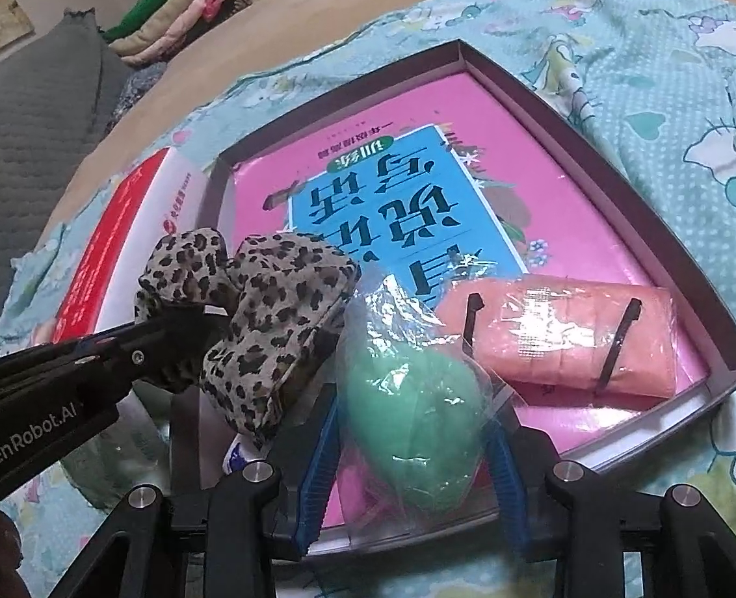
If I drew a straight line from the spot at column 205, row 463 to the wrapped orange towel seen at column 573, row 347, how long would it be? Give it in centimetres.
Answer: ~16.9 centimeters.
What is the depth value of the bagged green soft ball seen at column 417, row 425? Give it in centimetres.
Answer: ~9.7 centimeters.
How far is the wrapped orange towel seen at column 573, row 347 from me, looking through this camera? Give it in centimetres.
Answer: ~12.4 centimeters.
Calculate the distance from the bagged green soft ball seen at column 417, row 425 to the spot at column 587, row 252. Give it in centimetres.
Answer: ~11.8 centimeters.
